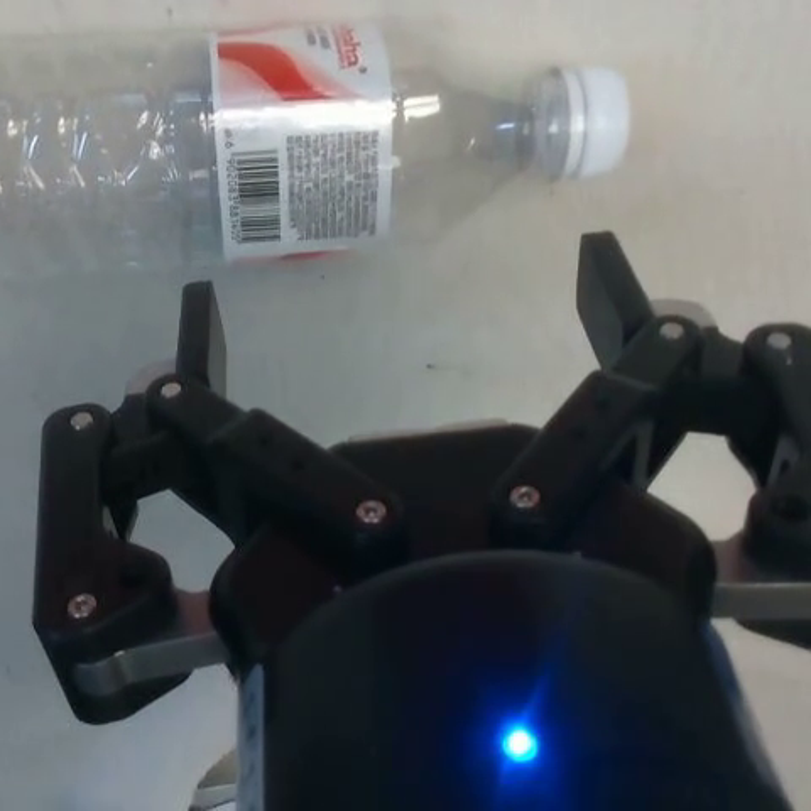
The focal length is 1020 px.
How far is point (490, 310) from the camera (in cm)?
38.8
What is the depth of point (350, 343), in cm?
39.3
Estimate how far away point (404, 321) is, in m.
0.389
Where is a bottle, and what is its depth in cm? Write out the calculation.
Location: (220, 157)
Edge pixels: (224, 34), (236, 260)
Size in the image = √((236 - 224)² + (260 - 34)²) = 226 px
Actual size ≈ 6.2 cm
Distance = focal length × actual size / size in the image = 1020 × 6.2 / 226 = 28.0 cm
